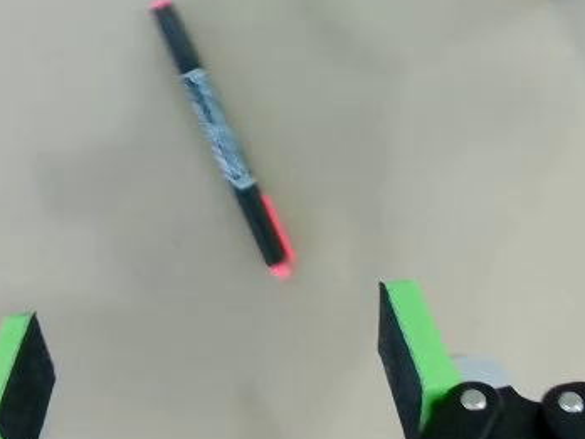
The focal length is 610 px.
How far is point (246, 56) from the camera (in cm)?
26.9
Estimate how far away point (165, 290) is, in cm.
29.0
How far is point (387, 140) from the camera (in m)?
0.274
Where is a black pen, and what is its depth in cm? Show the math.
Location: (256, 204)
Opposite edges: (156, 2), (290, 275)
Span in the image = √((290 - 156)² + (275 - 2)²) = 304 px
True span ≈ 13.9 cm
Depth = focal length × true span / span in the image = 610 × 13.9 / 304 = 27.9 cm
